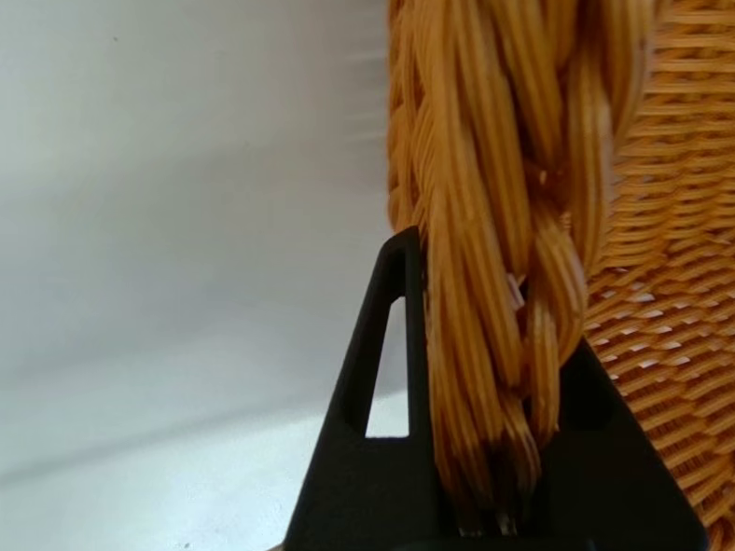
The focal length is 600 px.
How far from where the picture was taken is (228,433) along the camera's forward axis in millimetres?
226

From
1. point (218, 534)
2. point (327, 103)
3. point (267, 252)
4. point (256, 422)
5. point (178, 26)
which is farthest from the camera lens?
point (218, 534)

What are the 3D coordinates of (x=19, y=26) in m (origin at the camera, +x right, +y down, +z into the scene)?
(-0.074, -0.054, 0.134)

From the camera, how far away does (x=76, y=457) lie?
8.29 inches

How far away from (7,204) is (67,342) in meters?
0.047

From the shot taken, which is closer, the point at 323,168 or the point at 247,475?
the point at 323,168

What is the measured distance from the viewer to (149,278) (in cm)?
17.9

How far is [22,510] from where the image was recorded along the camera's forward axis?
0.218m

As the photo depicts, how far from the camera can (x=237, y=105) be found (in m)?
0.157

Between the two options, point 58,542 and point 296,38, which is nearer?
point 296,38

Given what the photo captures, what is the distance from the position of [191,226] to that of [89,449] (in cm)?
9.3

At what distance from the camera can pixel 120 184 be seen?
0.527 feet

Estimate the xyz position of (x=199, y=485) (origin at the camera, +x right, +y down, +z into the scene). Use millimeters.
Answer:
(-64, 81, 238)

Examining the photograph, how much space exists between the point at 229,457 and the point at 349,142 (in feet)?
0.435

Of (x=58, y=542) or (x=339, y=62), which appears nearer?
(x=339, y=62)

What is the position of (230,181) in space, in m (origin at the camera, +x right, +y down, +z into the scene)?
(-0.037, -0.026, 0.168)

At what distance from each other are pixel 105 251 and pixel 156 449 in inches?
3.33

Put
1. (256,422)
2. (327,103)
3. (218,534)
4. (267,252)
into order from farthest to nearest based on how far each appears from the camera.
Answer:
1. (218,534)
2. (256,422)
3. (267,252)
4. (327,103)

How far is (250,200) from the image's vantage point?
0.571ft

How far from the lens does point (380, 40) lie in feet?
0.516

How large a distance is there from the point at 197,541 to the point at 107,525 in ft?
0.127

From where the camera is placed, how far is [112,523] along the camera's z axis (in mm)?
236
